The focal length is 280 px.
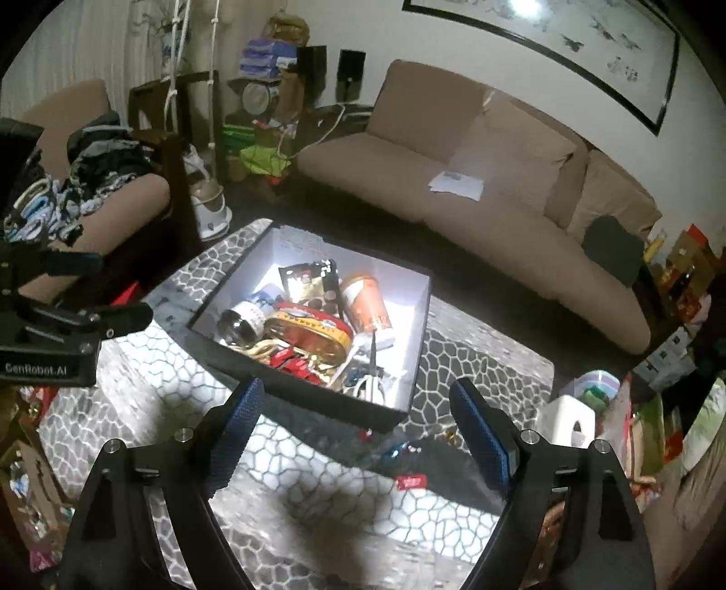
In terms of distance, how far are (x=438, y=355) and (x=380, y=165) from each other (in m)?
0.922

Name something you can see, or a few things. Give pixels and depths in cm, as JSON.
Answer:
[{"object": "red wrapper", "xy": [410, 482], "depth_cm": 36.1}, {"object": "orange cup", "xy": [367, 305], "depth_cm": 49.8}, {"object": "container", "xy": [317, 399], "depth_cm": 36.9}]

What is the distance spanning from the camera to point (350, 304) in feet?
1.671

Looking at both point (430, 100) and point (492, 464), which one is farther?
point (430, 100)

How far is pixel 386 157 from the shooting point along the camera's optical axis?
1.203 metres

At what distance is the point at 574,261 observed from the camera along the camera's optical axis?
0.944m

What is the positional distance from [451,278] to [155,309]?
102.9cm

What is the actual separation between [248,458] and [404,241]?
97.5 cm

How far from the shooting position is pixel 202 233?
119.8 centimetres

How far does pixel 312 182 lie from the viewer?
1.163 m

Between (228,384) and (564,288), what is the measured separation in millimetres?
1137

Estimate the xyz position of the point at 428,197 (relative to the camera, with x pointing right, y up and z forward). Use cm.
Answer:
(27.9, 40.2, 100.9)

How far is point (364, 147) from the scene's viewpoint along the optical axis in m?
1.241

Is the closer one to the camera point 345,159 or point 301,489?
point 301,489

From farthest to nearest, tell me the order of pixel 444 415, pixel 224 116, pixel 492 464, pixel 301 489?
pixel 224 116 > pixel 444 415 > pixel 301 489 > pixel 492 464

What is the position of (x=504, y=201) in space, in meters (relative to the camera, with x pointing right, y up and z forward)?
(0.683, 0.458, 1.105)

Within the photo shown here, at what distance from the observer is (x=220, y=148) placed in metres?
1.188

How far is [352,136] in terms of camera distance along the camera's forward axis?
4.330 ft
